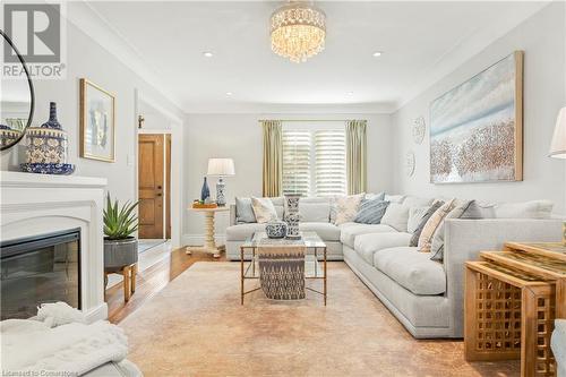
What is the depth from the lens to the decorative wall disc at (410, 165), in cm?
568.4
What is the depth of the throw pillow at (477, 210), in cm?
262.9
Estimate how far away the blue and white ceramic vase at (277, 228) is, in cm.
364.1
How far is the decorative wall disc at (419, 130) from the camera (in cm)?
524.6
